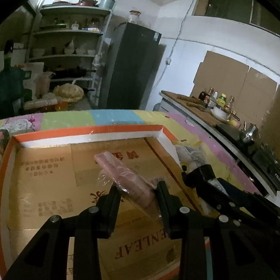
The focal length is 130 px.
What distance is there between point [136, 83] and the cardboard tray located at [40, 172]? approx 193.3 centimeters
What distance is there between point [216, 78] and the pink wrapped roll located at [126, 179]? approx 148.8 centimeters
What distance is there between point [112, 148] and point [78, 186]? approx 9.5 centimeters
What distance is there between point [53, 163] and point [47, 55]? approx 187.3 centimeters
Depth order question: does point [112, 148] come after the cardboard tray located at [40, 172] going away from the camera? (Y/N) Y
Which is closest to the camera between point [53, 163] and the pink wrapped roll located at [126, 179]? The pink wrapped roll located at [126, 179], I think.
